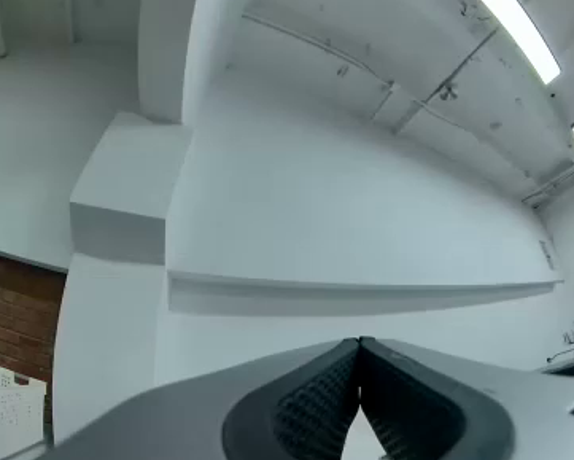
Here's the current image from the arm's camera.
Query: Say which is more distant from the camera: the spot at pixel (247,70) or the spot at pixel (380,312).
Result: the spot at pixel (247,70)
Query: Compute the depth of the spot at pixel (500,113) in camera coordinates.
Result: 1.79m
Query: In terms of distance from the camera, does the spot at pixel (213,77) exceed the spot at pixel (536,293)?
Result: no
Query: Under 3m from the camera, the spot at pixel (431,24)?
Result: yes
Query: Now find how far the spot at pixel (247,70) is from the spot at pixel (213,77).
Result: 0.37m
